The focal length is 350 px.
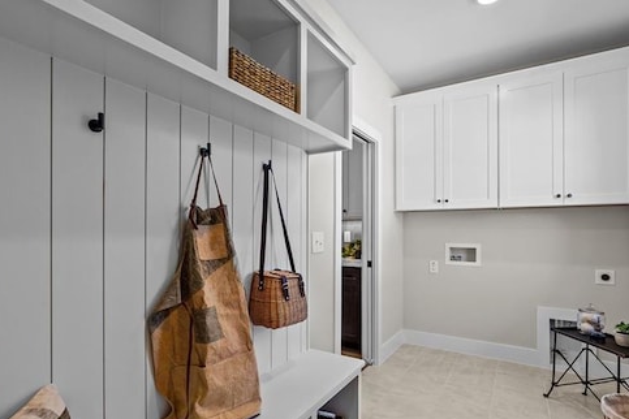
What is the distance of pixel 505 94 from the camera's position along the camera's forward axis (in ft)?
9.22

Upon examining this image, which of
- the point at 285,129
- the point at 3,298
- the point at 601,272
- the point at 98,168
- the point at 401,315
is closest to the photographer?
the point at 3,298

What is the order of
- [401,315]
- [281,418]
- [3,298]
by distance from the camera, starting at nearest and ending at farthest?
1. [3,298]
2. [281,418]
3. [401,315]

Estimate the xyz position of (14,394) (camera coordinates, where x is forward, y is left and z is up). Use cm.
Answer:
(75, 66, -41)

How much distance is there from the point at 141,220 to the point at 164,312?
0.94 ft

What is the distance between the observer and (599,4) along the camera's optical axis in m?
2.25

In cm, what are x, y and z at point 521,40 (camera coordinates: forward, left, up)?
(266, -154, 124)

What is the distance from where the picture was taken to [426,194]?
308 cm

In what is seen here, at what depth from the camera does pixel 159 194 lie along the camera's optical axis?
108 cm

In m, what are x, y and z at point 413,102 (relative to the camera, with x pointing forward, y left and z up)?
(3.18, -0.89, 0.95)

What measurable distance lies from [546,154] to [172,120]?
2670 mm

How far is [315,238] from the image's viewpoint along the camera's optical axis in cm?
209

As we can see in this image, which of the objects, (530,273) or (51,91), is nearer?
(51,91)

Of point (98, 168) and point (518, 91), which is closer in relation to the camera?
point (98, 168)

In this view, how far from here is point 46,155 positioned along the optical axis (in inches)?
32.6

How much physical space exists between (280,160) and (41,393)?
3.72 feet

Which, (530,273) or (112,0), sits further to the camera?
(530,273)

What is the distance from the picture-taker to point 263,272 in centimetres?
140

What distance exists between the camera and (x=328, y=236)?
7.36ft

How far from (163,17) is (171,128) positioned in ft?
1.12

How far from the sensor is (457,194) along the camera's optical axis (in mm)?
2942

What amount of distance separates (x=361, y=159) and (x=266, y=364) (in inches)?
79.8

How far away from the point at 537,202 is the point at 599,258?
64cm
